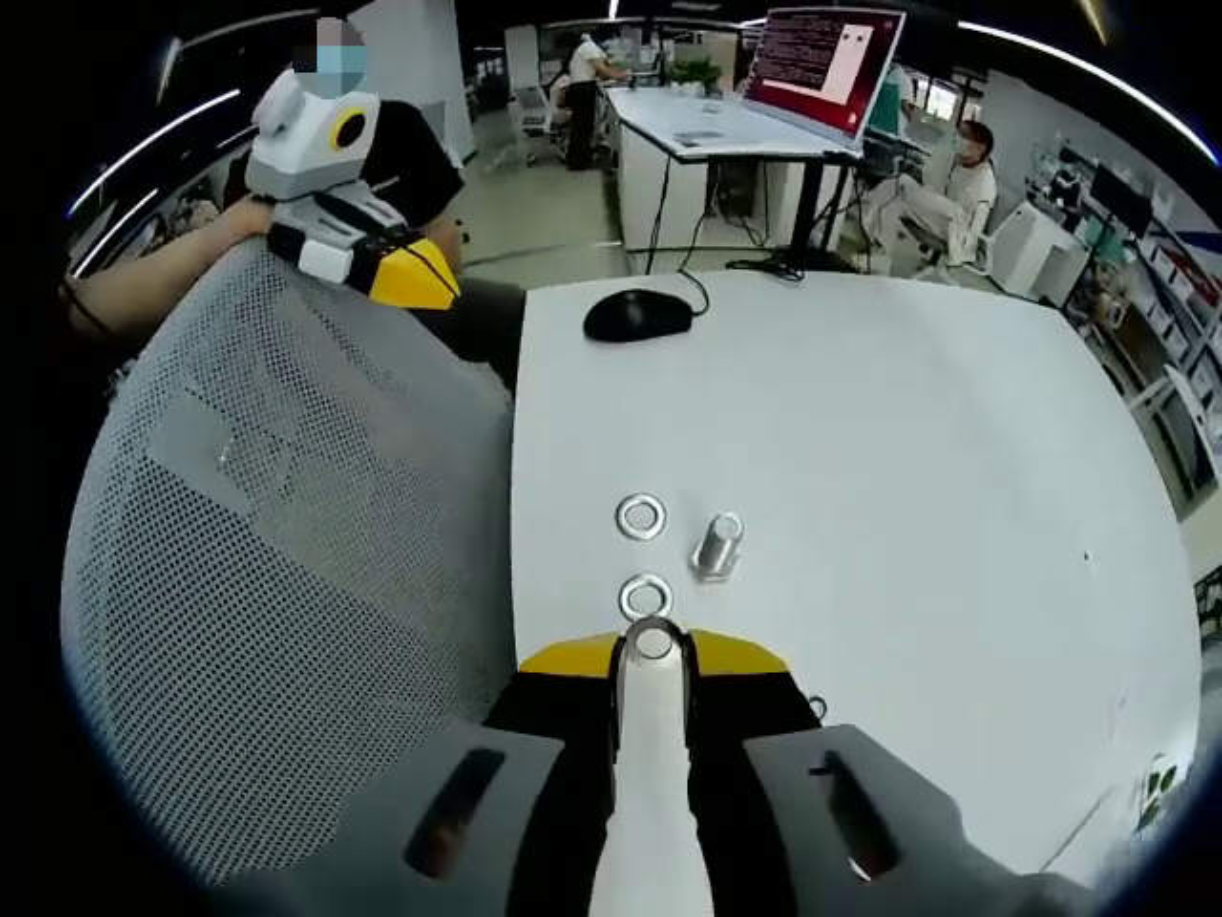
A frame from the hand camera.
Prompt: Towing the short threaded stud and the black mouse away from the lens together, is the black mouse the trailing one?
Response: No.

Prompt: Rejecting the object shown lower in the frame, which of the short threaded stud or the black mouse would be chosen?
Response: The black mouse.

